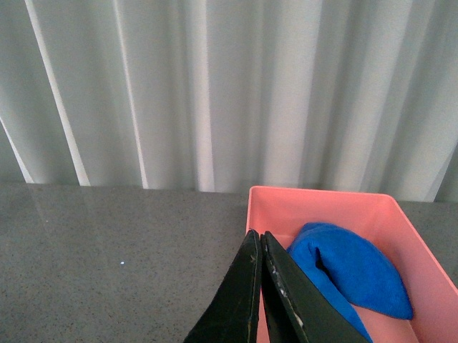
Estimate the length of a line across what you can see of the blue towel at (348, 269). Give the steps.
Physical size ≈ 18.0 cm
Edges: (310, 223), (387, 315)
Size in the image = sqrt((387 - 310)^2 + (315 - 223)^2) = 120 px
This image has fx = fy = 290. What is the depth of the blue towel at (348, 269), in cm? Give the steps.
Depth = focal length * physical size / size in the image = 290 * 18.0 / 120 = 43.5 cm
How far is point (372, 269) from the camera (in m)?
0.403
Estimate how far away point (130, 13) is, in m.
0.501
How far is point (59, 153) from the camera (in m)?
0.697
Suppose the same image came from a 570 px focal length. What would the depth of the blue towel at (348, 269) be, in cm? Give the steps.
Depth = focal length * physical size / size in the image = 570 * 18.0 / 120 = 85.5 cm
